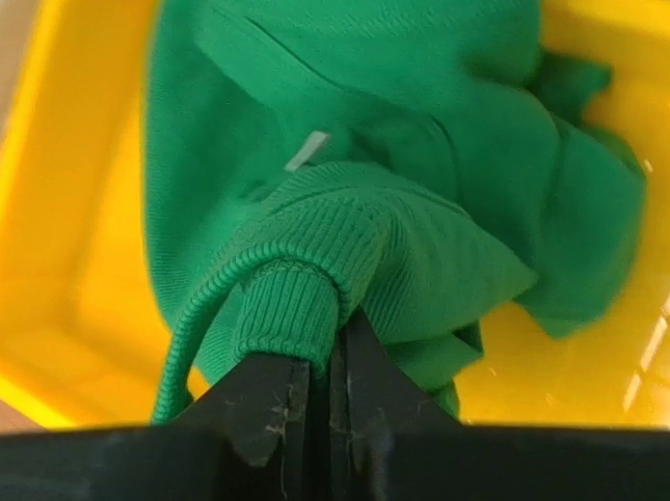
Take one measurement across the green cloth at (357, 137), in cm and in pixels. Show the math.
Actual size: about 15.6 cm
Edges: (146, 145), (582, 129)
Size in pixels = sqrt((582 - 146)^2 + (145 - 129)^2) = 436 px
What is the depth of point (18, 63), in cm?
37.1
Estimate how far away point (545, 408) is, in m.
0.28
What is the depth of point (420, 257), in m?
0.15
